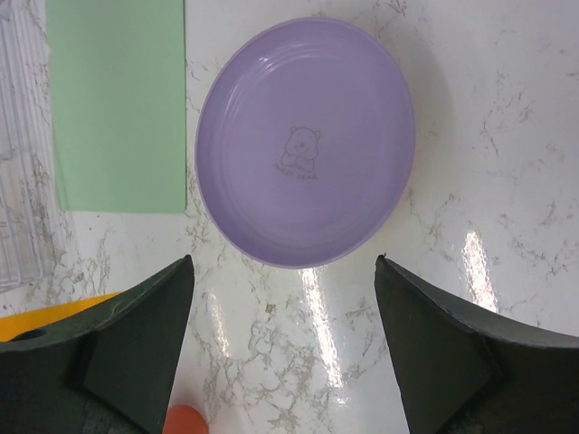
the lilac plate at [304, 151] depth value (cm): 32.0
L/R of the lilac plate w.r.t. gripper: right
